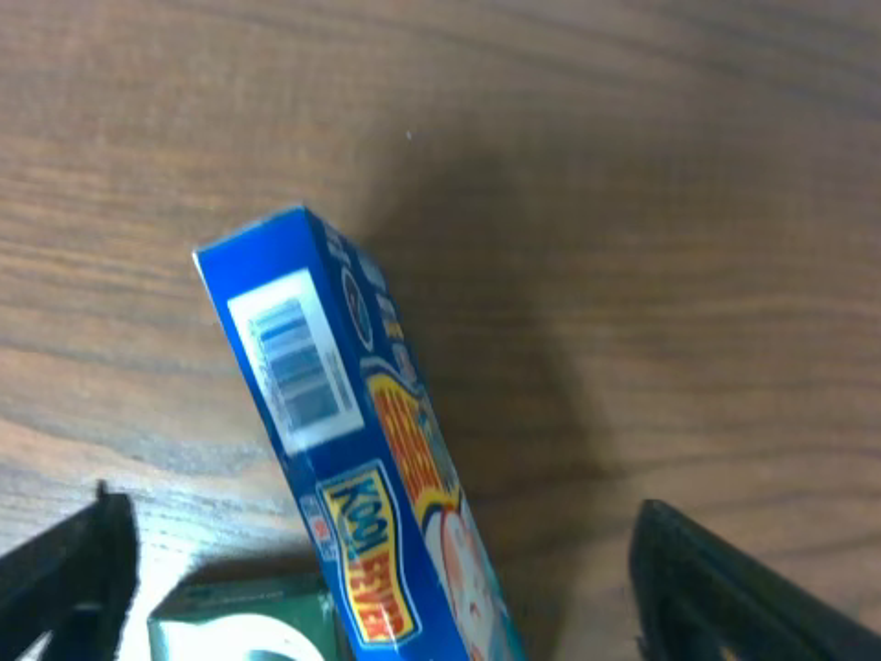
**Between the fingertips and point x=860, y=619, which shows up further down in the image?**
point x=860, y=619

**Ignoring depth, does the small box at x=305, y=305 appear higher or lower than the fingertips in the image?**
higher

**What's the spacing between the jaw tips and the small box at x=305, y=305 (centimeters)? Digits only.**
5.0

